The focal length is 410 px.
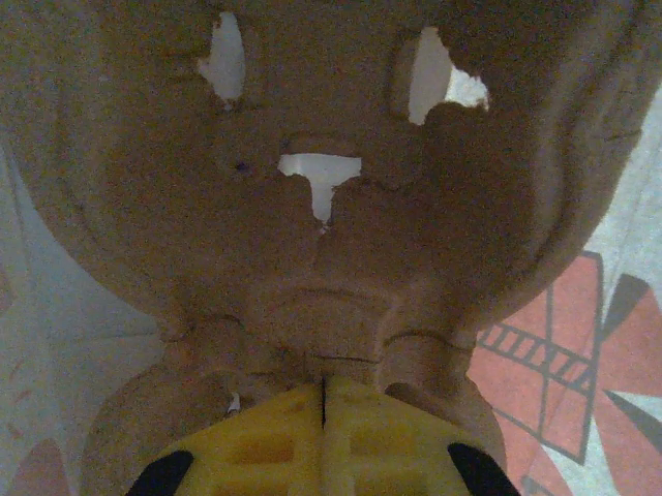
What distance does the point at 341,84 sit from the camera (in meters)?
0.113

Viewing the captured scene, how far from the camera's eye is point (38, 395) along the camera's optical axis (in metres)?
0.117

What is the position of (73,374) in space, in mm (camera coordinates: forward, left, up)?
(119, 75, -37)

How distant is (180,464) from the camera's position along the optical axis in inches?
2.30

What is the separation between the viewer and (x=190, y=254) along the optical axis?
97 millimetres

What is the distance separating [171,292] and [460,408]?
0.252 ft

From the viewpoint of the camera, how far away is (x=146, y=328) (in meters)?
0.124

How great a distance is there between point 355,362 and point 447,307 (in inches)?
1.05

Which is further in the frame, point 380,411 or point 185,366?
point 185,366

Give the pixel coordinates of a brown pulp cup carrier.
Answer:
(310, 206)

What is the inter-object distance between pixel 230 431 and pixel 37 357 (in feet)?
0.261

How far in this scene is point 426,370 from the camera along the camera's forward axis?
104 millimetres

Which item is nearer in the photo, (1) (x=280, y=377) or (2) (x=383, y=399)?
(2) (x=383, y=399)

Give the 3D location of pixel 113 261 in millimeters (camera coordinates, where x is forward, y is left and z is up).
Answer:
(89, 47, -3)

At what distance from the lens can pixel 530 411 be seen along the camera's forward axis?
0.676 ft

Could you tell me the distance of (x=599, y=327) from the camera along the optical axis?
197 mm

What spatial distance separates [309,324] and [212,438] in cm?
4.0
